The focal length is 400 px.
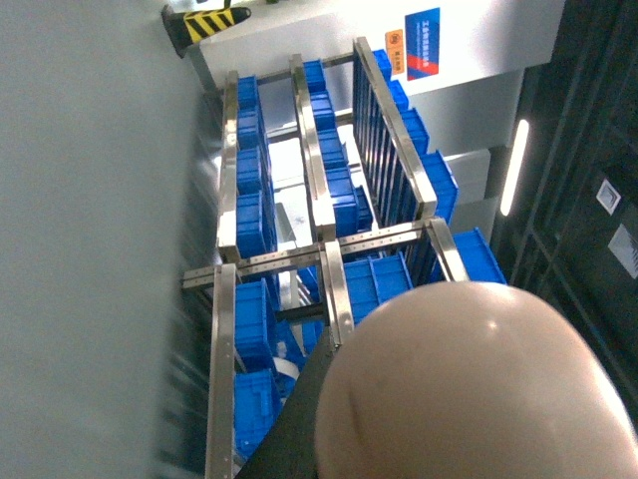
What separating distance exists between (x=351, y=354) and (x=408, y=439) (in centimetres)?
2.2

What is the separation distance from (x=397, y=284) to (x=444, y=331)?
72.77 inches

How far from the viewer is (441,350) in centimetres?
7.5

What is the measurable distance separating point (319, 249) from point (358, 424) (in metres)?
2.033

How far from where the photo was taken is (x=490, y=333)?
76 millimetres

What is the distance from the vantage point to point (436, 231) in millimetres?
1987

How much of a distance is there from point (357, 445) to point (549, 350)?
0.040m

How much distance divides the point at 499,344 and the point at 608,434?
2.1 centimetres

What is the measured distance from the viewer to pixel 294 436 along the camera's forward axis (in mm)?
88

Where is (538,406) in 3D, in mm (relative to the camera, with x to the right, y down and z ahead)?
(36, 27, 67)

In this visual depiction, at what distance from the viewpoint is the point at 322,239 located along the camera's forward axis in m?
2.195

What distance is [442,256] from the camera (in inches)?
74.19

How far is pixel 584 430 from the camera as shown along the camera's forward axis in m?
0.066

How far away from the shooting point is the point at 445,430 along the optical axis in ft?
0.222

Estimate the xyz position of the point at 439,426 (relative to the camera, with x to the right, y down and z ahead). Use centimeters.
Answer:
(1.9, 3.0, 6.8)

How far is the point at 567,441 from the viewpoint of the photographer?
65mm

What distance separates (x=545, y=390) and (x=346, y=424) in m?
0.036

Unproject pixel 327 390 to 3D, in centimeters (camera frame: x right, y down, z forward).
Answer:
(0.0, 3.1, 8.6)
